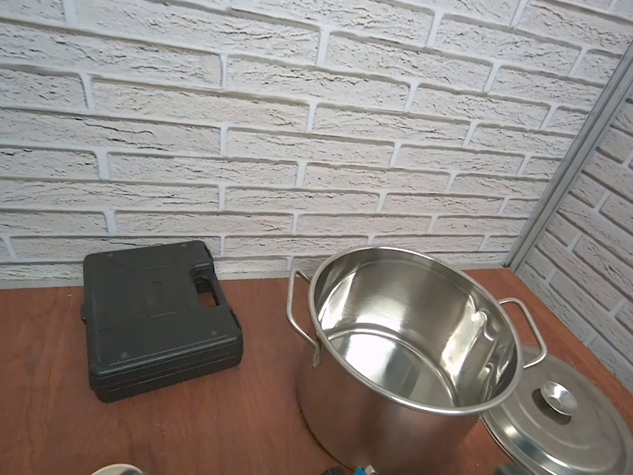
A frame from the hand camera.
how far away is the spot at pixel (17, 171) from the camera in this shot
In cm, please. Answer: about 52.6 cm
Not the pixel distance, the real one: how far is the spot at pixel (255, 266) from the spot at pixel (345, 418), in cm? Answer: about 38.9 cm
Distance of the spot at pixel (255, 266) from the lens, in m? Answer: about 0.718 m
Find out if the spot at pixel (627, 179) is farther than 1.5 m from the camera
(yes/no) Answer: no
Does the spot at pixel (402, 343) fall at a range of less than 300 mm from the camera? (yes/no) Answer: no
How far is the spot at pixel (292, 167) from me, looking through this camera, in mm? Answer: about 633 mm
